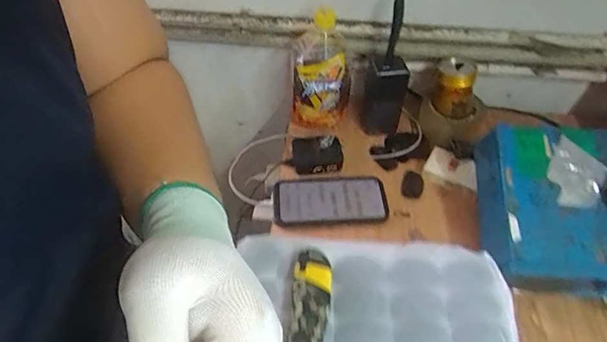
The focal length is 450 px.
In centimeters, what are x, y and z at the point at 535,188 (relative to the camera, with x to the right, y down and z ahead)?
(28.4, 2.1, 54.9)

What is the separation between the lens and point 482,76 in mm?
764

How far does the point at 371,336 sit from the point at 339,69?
39.7 centimetres

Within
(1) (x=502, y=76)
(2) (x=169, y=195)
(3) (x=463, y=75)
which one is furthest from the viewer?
(1) (x=502, y=76)

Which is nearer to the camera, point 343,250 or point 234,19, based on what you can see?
point 343,250

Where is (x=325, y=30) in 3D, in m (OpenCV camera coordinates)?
(0.033, -0.206, 0.658)

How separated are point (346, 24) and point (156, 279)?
57.8 cm

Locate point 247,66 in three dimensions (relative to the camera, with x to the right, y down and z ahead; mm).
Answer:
(-101, -187, 803)

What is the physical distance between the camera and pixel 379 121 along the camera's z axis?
76.0 centimetres

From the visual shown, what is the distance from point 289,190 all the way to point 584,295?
16.22 inches

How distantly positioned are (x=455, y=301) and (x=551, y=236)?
0.164 m

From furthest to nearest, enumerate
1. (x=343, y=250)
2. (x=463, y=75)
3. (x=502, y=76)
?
(x=502, y=76) > (x=463, y=75) > (x=343, y=250)

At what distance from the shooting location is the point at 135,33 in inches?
13.60

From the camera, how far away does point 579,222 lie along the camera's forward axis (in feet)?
1.747

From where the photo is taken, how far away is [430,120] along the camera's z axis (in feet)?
2.482

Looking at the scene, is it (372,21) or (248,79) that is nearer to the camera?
(372,21)

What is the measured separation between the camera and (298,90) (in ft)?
2.304

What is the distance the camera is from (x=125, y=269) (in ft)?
0.743

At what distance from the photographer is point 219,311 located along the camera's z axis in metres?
0.208

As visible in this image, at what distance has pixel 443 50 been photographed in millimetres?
737

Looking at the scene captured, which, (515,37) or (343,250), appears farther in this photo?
(515,37)

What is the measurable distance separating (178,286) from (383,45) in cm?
57.0

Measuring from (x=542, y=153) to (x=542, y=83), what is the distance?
257mm
